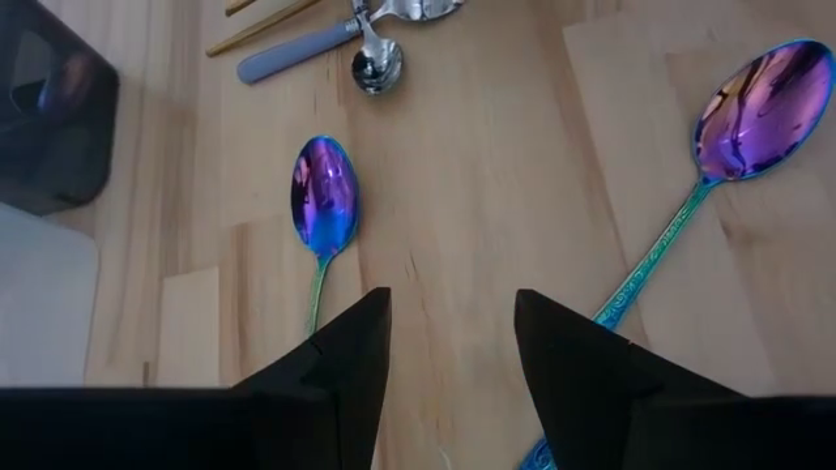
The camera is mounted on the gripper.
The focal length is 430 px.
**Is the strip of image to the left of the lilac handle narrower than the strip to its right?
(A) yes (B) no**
(A) yes

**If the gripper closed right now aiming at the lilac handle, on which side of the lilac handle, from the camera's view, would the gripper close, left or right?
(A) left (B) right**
(B) right

